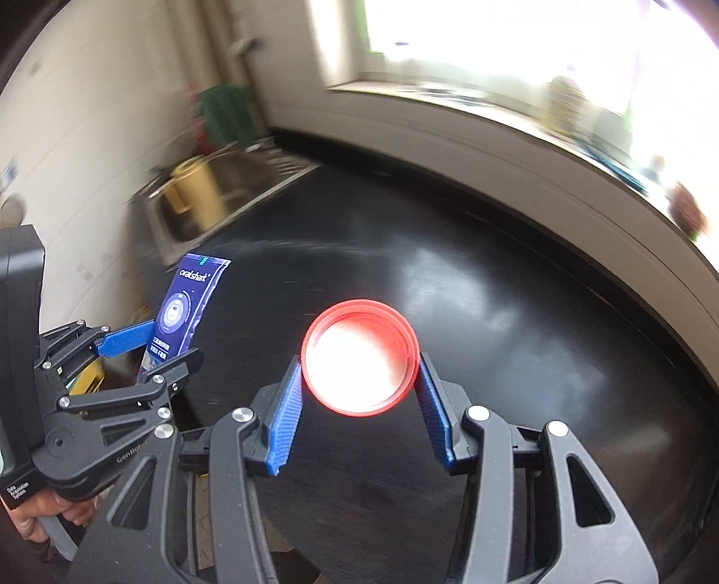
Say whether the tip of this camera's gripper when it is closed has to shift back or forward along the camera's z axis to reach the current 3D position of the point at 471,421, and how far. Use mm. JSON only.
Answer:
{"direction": "back", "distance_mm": 59}

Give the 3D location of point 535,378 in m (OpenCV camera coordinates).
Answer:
(0.204, 0.098, 0.264)

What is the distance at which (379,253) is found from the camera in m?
0.40

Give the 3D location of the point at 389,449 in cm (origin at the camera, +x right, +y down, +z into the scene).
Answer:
(3.0, 15.7, 24.7)

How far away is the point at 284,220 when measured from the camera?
0.47 meters

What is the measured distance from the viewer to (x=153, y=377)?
4.51 inches

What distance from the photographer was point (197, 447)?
6.2 cm

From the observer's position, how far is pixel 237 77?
59.4 centimetres

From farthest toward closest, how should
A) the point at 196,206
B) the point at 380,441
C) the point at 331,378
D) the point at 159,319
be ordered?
the point at 196,206
the point at 380,441
the point at 159,319
the point at 331,378

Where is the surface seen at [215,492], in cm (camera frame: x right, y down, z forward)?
(-3.2, 4.4, 4.3)

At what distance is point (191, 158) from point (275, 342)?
2.201 ft

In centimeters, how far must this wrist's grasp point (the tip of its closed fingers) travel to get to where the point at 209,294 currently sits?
12.3

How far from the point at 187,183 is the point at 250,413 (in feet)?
2.57

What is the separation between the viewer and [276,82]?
562 mm

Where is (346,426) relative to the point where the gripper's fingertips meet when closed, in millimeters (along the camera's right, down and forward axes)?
(-16, 103, 136)

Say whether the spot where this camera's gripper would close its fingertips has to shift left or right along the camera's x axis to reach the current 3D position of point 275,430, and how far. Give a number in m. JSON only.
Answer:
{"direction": "left", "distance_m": 0.026}

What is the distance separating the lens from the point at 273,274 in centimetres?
40.1

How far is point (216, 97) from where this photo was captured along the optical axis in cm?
49.1

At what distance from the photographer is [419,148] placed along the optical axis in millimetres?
437

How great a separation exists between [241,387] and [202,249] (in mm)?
302

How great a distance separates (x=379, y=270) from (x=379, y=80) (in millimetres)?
437

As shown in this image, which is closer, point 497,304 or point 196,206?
point 497,304

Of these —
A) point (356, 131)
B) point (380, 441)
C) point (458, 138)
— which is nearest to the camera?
point (380, 441)

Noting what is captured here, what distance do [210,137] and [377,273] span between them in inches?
24.24

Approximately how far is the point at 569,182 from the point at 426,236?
23.7 cm

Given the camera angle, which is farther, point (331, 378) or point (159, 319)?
point (159, 319)

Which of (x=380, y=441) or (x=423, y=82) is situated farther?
(x=423, y=82)
